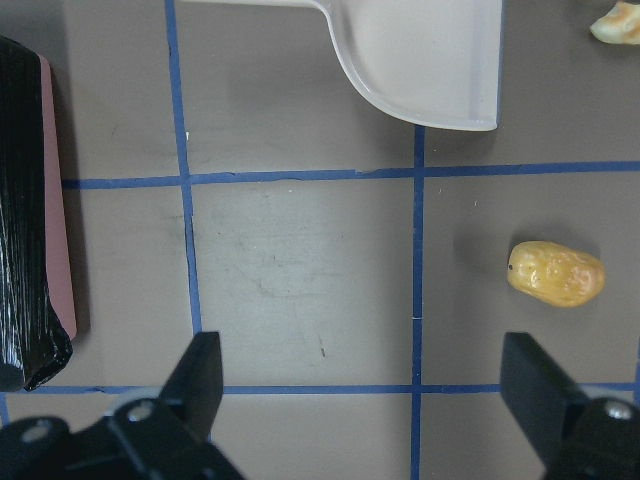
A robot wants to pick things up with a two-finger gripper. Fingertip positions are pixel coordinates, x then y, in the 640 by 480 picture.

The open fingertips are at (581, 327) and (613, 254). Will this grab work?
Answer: No

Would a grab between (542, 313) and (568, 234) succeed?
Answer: Yes

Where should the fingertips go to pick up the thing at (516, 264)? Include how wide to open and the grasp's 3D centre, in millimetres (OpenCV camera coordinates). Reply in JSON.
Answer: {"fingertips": [[540, 310], [571, 237]], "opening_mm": 80, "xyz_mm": [234, 36, 467]}

